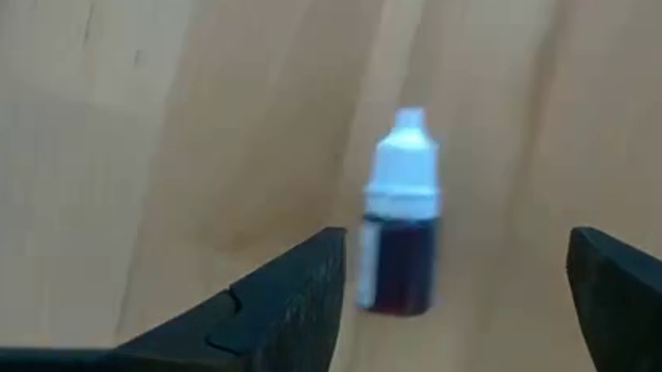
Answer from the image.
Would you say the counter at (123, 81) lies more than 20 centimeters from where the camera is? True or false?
False.
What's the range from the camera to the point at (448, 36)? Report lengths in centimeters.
13.3 centimeters.
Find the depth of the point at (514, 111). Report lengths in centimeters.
13.3 centimeters.
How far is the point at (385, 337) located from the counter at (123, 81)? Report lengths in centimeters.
9.7 centimeters.
